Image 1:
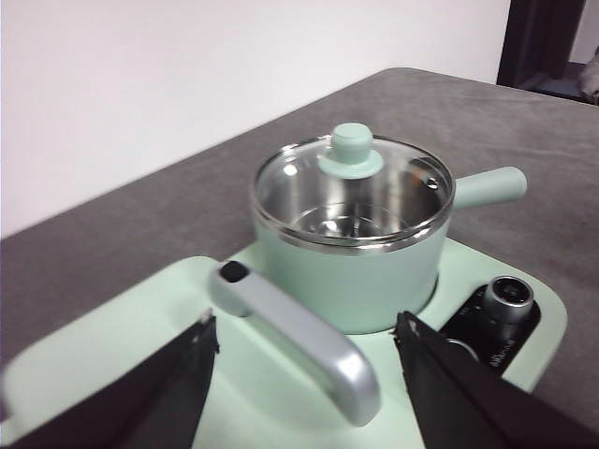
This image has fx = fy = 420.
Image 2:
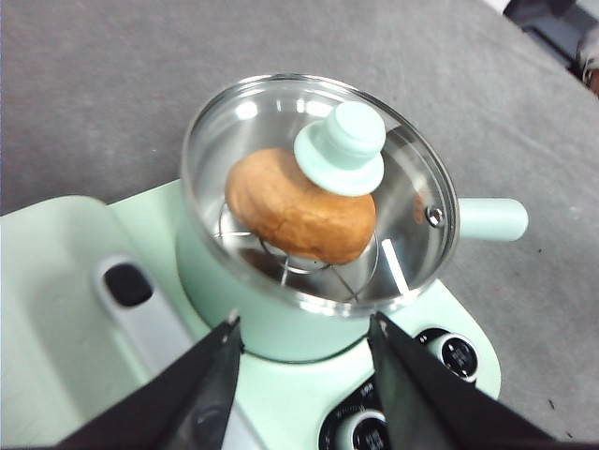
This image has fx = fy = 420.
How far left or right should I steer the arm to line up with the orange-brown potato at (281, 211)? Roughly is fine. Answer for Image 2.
left 14 millimeters
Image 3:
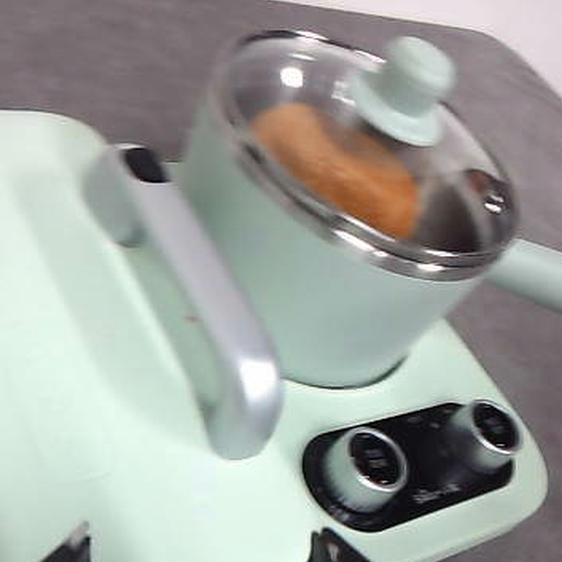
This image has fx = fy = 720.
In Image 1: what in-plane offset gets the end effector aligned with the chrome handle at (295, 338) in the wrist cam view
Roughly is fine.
left 7 millimeters and down 73 millimeters
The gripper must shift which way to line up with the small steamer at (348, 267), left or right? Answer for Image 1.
right
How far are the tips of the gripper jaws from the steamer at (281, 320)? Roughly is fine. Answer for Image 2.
85 millimeters
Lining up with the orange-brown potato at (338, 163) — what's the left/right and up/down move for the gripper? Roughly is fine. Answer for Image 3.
right 61 millimeters and up 48 millimeters
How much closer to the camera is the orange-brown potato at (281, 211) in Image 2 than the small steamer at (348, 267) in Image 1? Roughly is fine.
52 millimeters
